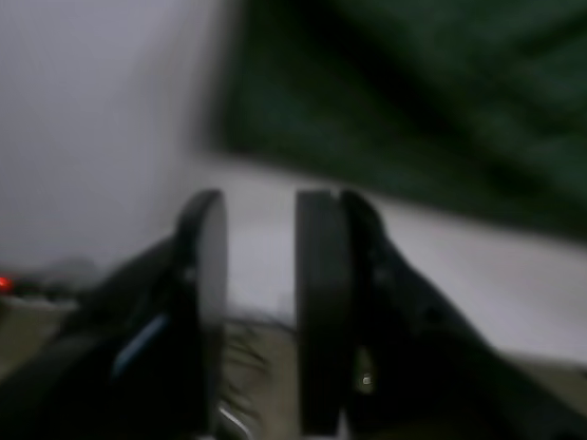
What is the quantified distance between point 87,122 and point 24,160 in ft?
0.072

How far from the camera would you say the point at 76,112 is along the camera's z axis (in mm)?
176

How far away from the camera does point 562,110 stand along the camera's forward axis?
219 mm

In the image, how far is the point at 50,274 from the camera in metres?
0.176

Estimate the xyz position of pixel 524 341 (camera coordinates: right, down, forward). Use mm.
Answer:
(86, 45, 214)

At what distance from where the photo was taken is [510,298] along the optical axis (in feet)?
0.692

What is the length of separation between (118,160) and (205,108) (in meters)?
0.032

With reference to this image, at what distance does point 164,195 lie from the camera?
182 millimetres

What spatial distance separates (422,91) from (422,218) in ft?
0.144

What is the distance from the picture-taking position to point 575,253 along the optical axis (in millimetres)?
216

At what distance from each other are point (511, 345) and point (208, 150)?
13.1 centimetres

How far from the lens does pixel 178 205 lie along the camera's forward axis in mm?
182

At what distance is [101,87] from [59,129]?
1.8 cm

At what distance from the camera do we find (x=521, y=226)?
21.1 centimetres

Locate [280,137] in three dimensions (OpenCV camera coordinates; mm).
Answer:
(-4, -26, 189)

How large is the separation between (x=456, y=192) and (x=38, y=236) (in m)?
0.140

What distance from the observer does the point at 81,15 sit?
6.89 inches

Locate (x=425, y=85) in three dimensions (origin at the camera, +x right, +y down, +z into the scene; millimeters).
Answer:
(45, -46, 203)
